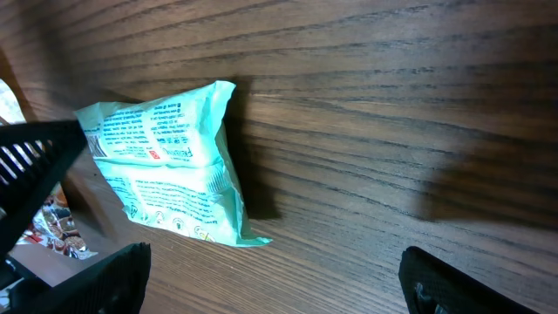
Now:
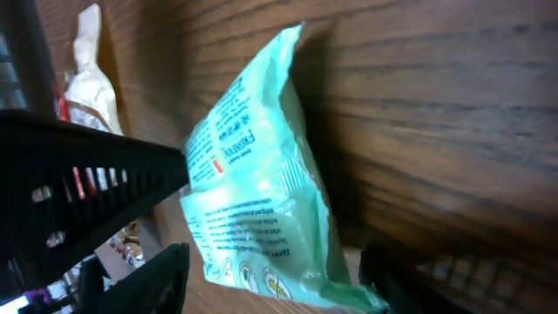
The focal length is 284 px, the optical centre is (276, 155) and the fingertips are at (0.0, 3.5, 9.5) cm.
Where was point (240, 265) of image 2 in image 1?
[173, 219]
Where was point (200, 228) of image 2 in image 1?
[128, 187]
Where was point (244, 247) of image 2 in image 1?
[178, 209]
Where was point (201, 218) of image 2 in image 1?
[131, 182]
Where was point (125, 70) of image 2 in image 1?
[20, 69]
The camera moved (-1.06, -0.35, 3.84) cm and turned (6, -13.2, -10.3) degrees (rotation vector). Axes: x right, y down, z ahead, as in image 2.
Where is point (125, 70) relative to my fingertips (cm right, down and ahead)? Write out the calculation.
In image 1: (20, 69)
Lens distortion: small, but the point shifts too little to triangulate reliably
Depth by eye ≈ 21.4 cm
Right of the camera ≈ -11.6 cm
Down from the camera ≈ -6.5 cm
Offset = (right, down, depth) - fingertips = (-11.6, -6.5, 21.4) - (0.0, 3.5, 9.5) = (-11.6, -10.0, 11.9) cm
Between the fingers? no
